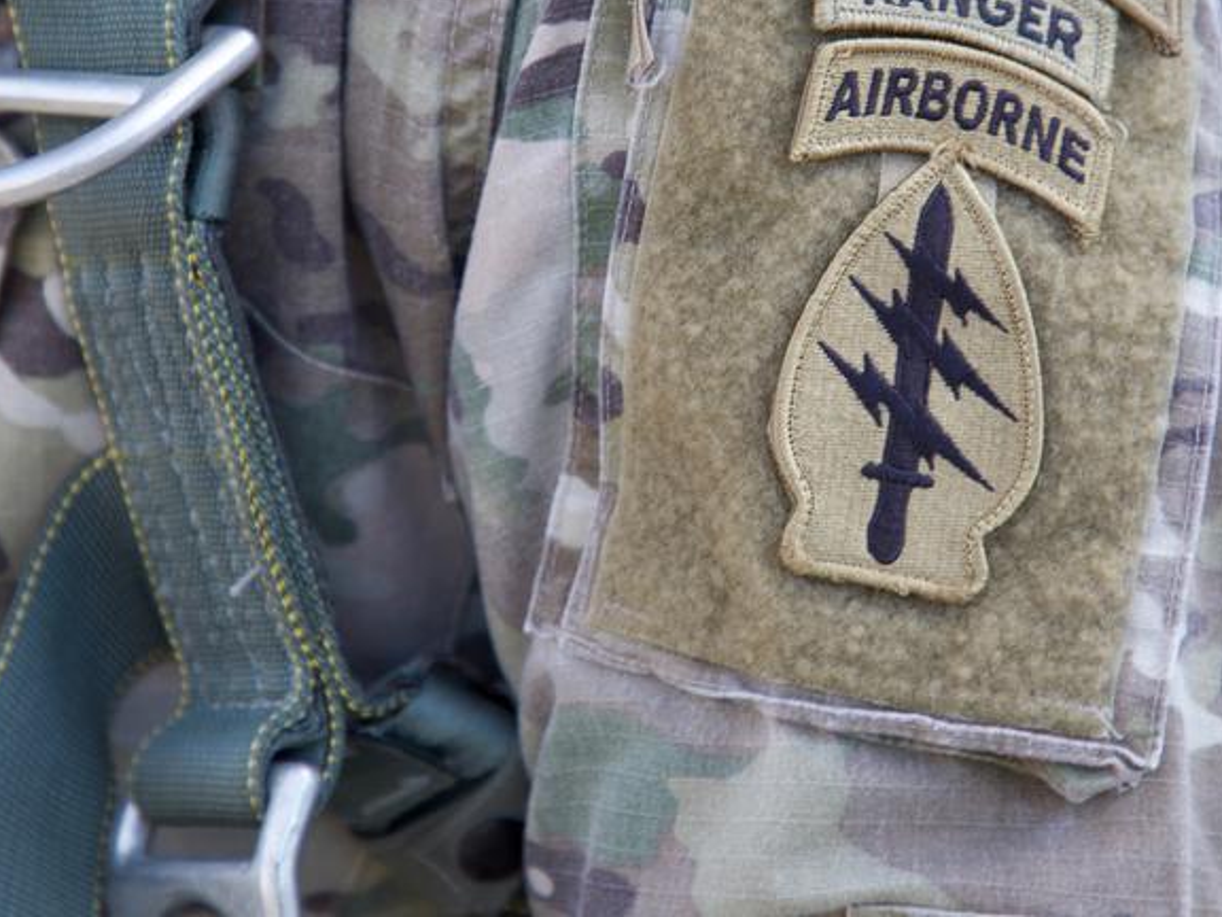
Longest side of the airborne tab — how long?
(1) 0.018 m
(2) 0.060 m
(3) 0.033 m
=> 2
